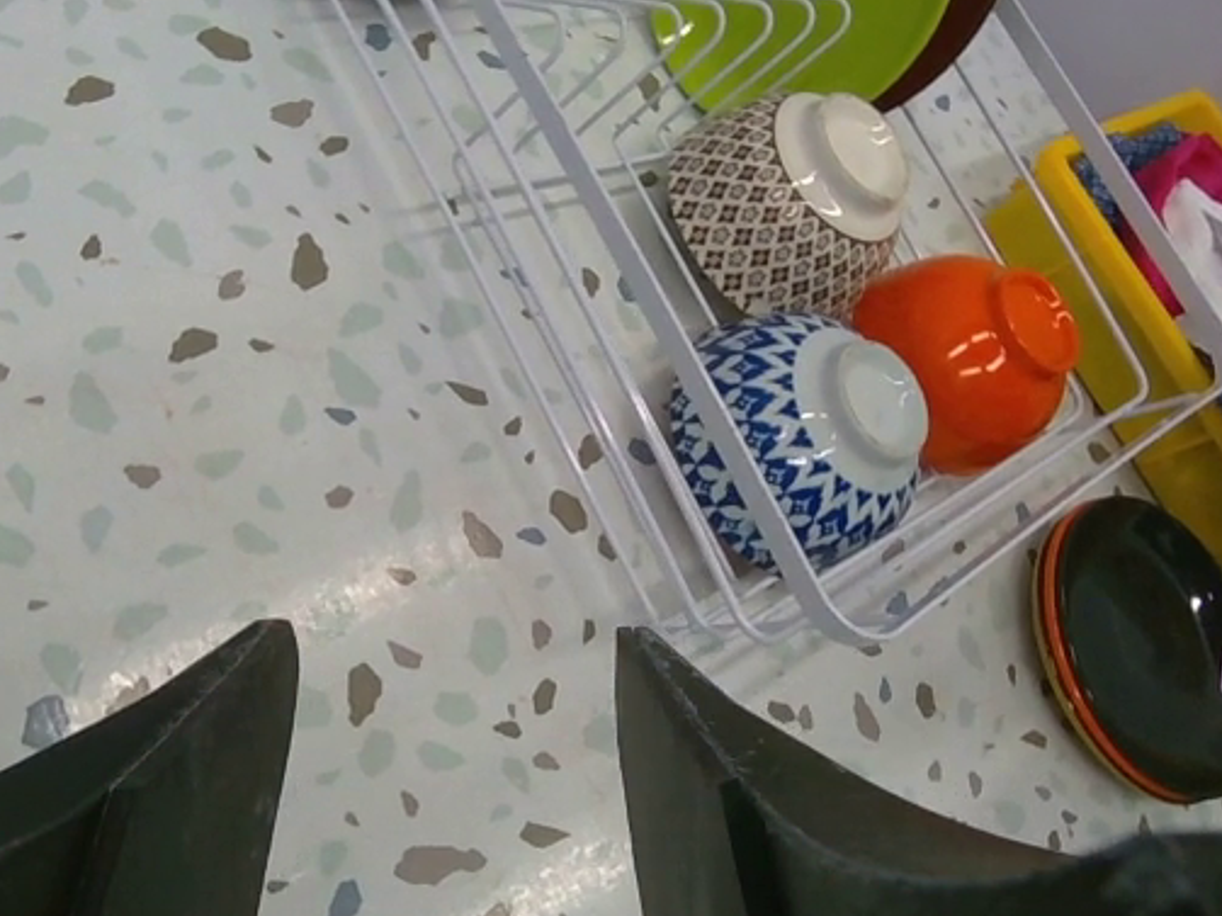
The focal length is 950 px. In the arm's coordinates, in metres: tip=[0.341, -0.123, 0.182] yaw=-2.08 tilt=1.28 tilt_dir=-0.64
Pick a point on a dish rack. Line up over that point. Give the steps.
Dish rack: pixel (535, 105)
Spot straight below the gripper: (254, 773)
Gap right in the image ≈ 0.044 m
Gap up in the image ≈ 0.184 m
Image right, in the arm's axes = (cos(yaw), sin(yaw)) = (cos(-2.08), sin(-2.08)) = (-0.487, -0.873)
Image up, in the arm's axes = (-sin(yaw), cos(yaw)) = (0.873, -0.487)
Move = gap right × image right + gap up × image up = 0.044 × (-0.487, -0.873) + 0.184 × (0.873, -0.487) = (0.139, -0.128) m
Goal = tip + move = (0.341, -0.123) + (0.139, -0.128) = (0.480, -0.251) m
Length of the move = √(0.139² + (-0.128)²) = 0.189 m
Lined up before the move (within 0.02 m)? 0.189 ≥ 0.02, so no
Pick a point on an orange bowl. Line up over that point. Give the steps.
Orange bowl: pixel (985, 334)
Spot straight below the gripper: (254, 773)
Gap right in the image ≈ 0.284 m
Gap up in the image ≈ 0.191 m
Image right, in the arm's axes = (cos(yaw), sin(yaw)) = (cos(-2.08), sin(-2.08)) = (-0.487, -0.873)
Image up, in the arm's axes = (-sin(yaw), cos(yaw)) = (0.873, -0.487)
Move = gap right × image right + gap up × image up = 0.284 × (-0.487, -0.873) + 0.191 × (0.873, -0.487) = (0.028, -0.341) m
Goal = tip + move = (0.341, -0.123) + (0.028, -0.341) = (0.369, -0.464) m
Length of the move = √(0.028² + (-0.341)²) = 0.342 m
Lined up before the move (within 0.02 m)? 0.342 ≥ 0.02, so no
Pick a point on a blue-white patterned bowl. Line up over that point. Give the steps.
Blue-white patterned bowl: pixel (827, 409)
Spot straight below the gripper: (254, 773)
Gap right in the image ≈ 0.183 m
Gap up in the image ≈ 0.131 m
Image right, in the arm's axes = (cos(yaw), sin(yaw)) = (cos(-2.08), sin(-2.08)) = (-0.487, -0.873)
Image up, in the arm's axes = (-sin(yaw), cos(yaw)) = (0.873, -0.487)
Move = gap right × image right + gap up × image up = 0.183 × (-0.487, -0.873) + 0.131 × (0.873, -0.487) = (0.025, -0.224) m
Goal = tip + move = (0.341, -0.123) + (0.025, -0.224) = (0.366, -0.347) m
Length of the move = √(0.025² + (-0.224)²) = 0.225 m
Lined up before the move (within 0.02 m)? 0.225 ≥ 0.02, so no
